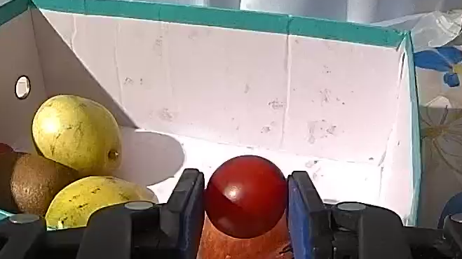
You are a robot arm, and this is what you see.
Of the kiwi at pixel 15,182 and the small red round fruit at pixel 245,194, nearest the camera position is the small red round fruit.
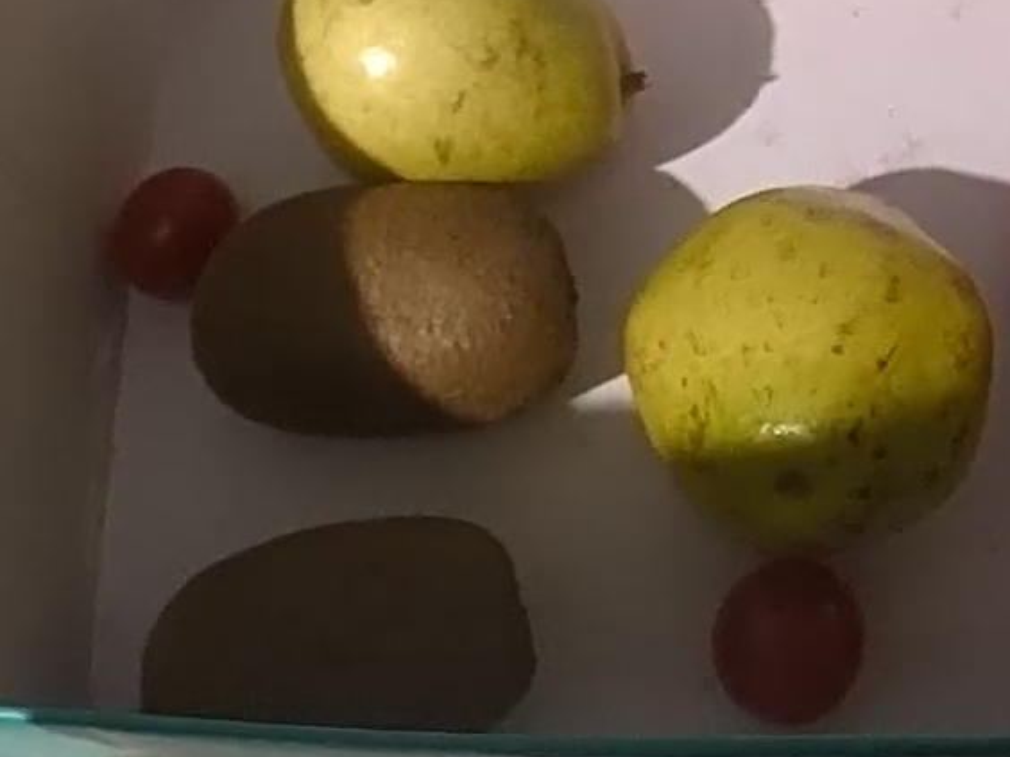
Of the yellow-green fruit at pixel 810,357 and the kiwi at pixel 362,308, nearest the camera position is the yellow-green fruit.
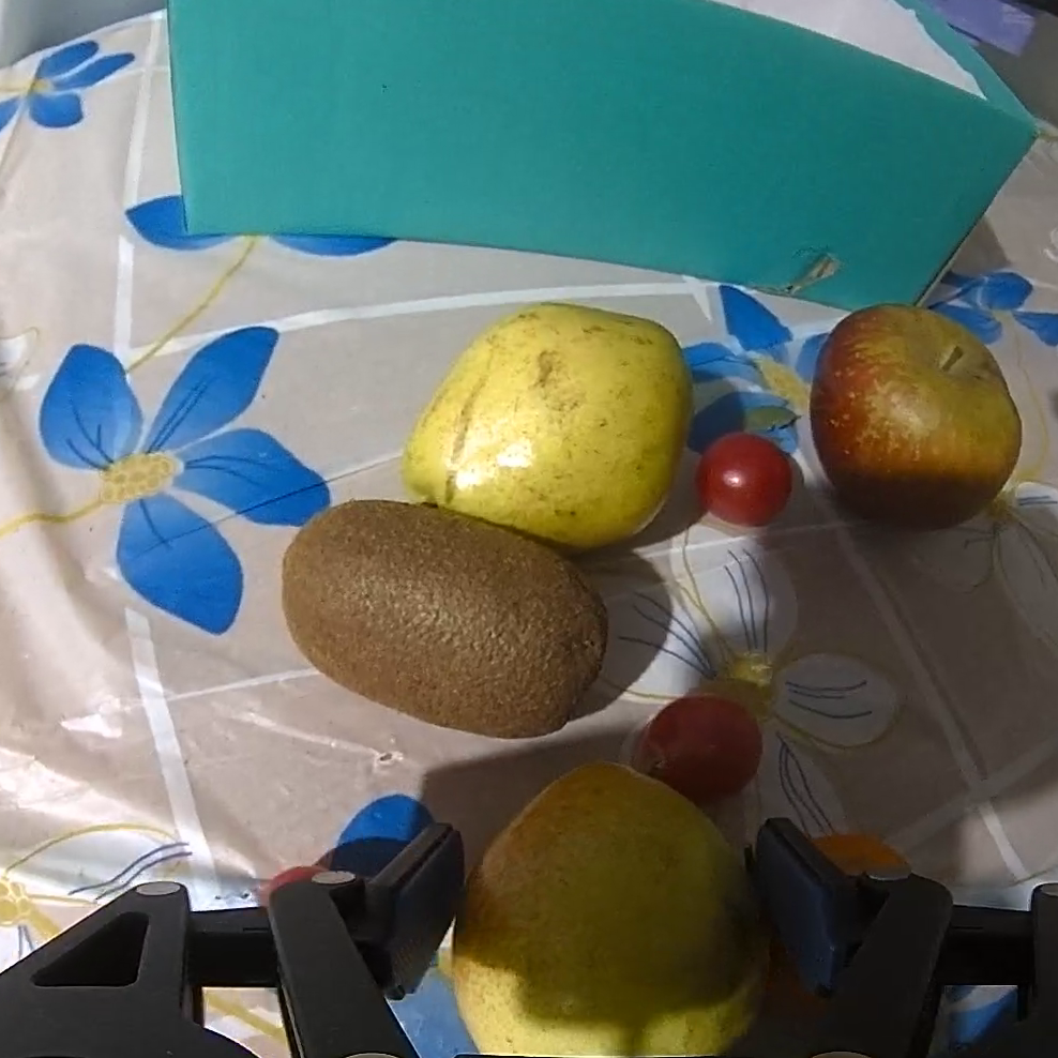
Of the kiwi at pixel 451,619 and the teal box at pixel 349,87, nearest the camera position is the kiwi.
